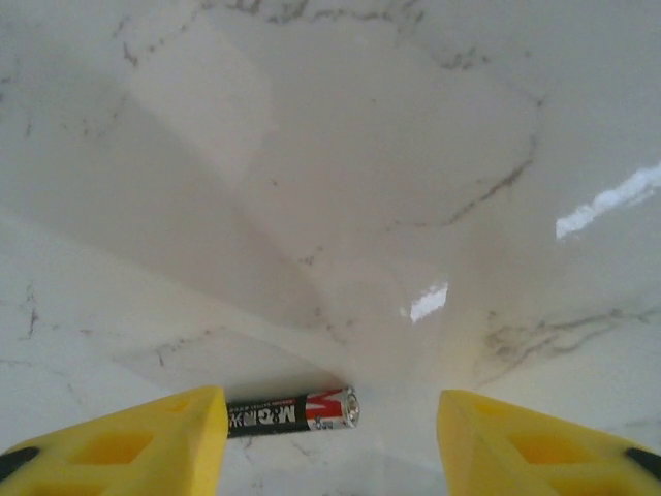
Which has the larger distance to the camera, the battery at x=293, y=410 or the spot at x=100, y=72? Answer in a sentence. The battery at x=293, y=410 is farther.
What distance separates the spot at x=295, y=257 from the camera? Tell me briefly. About 9.0 cm from the camera.
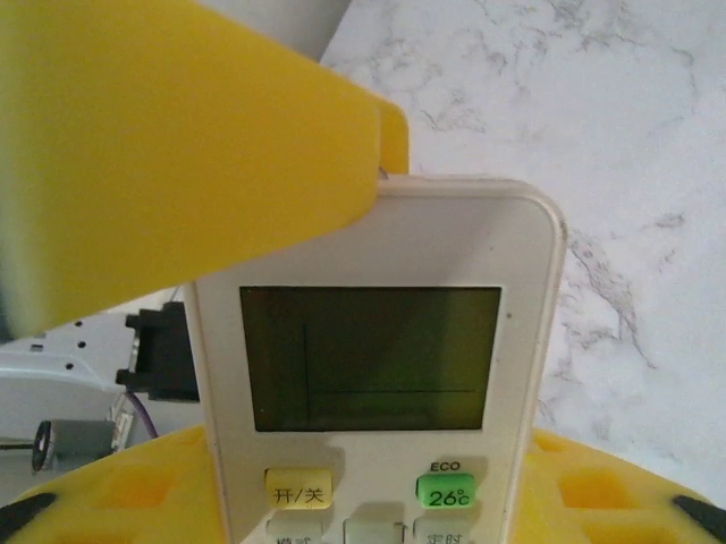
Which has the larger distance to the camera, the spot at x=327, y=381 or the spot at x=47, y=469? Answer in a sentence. The spot at x=47, y=469 is farther.
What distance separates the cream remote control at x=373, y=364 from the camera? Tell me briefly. About 6.4 cm from the camera.
